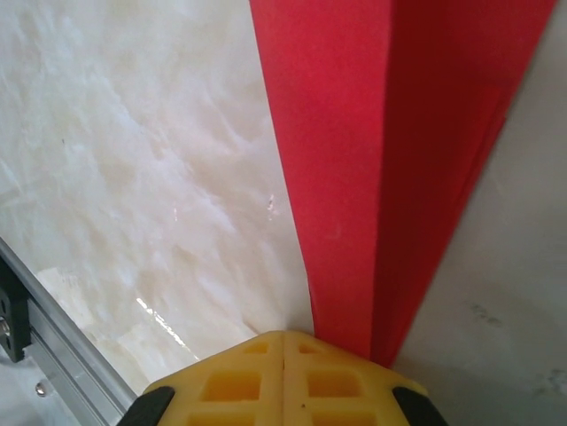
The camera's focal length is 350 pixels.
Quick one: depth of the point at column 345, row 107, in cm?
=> 6.6
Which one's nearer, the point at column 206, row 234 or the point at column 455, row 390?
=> point at column 455, row 390
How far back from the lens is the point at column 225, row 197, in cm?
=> 9.3
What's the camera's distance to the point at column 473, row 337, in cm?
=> 6.4
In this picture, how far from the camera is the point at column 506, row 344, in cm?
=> 6.1
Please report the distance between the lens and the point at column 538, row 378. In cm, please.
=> 5.9
